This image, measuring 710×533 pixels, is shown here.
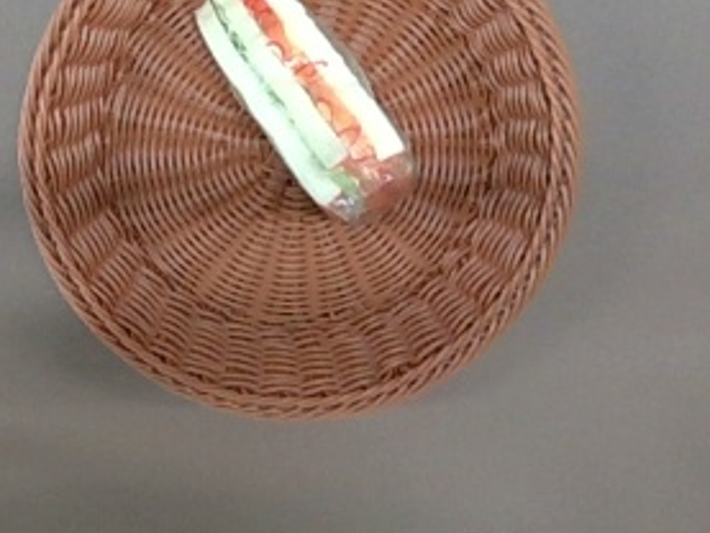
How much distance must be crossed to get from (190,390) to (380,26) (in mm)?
225

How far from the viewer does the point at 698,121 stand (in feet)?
1.94

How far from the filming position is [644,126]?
0.59m

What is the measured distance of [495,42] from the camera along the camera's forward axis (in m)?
0.53

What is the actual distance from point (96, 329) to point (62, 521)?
16.4cm

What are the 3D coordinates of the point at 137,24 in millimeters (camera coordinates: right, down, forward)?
(-118, -131, 526)

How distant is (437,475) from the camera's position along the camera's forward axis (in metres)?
0.64

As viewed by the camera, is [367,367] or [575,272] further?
[575,272]

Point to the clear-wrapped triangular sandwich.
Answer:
[303,88]

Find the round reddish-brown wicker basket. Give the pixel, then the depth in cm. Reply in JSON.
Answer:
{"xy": [116, 249], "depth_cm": 55.5}

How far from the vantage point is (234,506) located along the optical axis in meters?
0.63

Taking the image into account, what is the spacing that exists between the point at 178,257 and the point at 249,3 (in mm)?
155

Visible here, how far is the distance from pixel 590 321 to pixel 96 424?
30.9 cm

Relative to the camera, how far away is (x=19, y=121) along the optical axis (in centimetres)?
50.1

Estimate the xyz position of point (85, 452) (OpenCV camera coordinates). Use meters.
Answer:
(-0.169, 0.116, 0.613)

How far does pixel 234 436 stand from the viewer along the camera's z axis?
0.62m

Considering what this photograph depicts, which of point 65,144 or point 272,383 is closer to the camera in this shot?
point 65,144

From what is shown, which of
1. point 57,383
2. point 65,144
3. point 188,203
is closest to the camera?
point 65,144

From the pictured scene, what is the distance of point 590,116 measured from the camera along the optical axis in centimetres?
58.4
